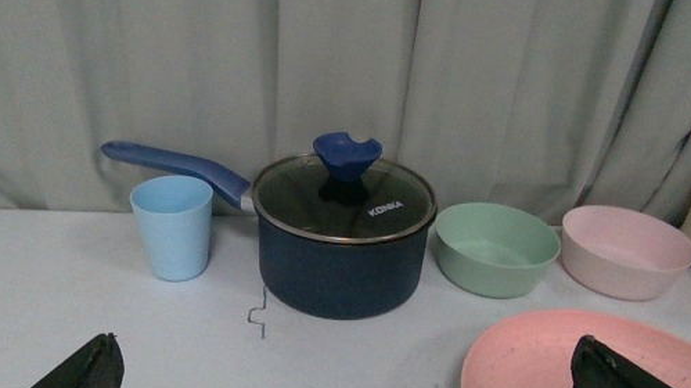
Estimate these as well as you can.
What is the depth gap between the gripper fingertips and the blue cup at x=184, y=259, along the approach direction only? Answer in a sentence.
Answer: The blue cup at x=184, y=259 lies ahead of the gripper tips, along the gripper axis, by 36.2 cm.
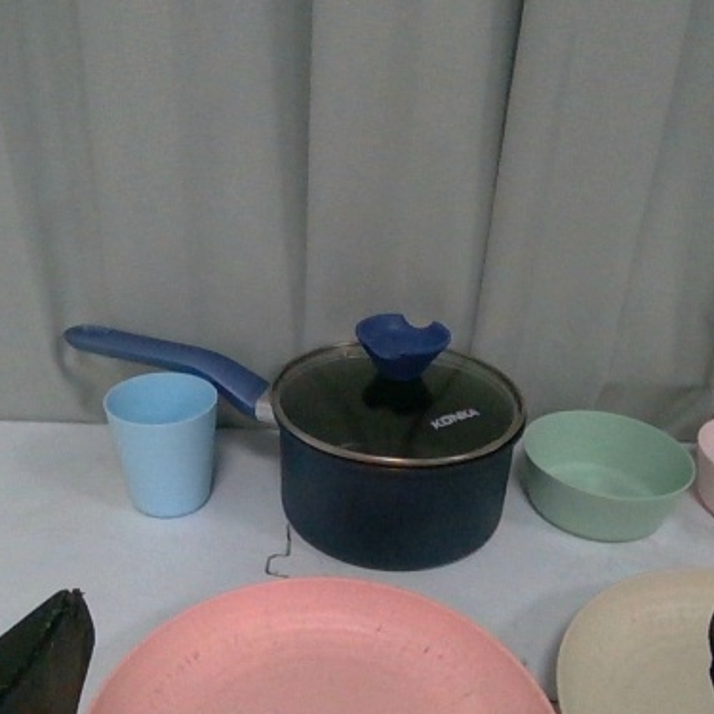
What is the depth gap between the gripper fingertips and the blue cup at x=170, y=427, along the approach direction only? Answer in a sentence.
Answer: The blue cup at x=170, y=427 lies ahead of the gripper tips, along the gripper axis, by 35.1 cm.
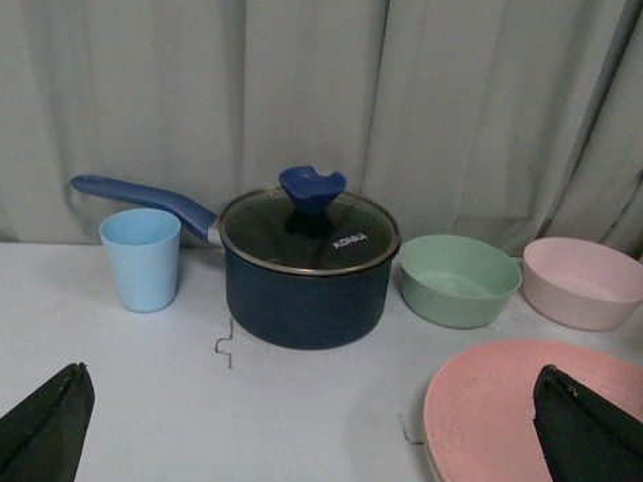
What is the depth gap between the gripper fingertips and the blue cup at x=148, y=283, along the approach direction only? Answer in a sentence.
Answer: The blue cup at x=148, y=283 lies ahead of the gripper tips, along the gripper axis, by 35.8 cm.
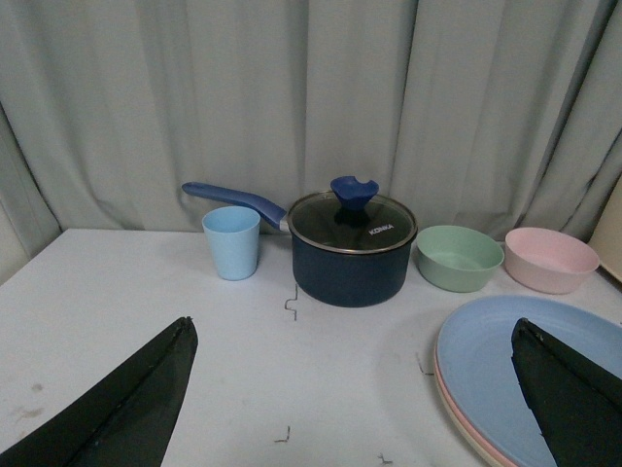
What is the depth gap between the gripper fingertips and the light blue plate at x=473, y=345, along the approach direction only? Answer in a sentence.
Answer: The light blue plate at x=473, y=345 lies ahead of the gripper tips, along the gripper axis, by 23.3 cm.
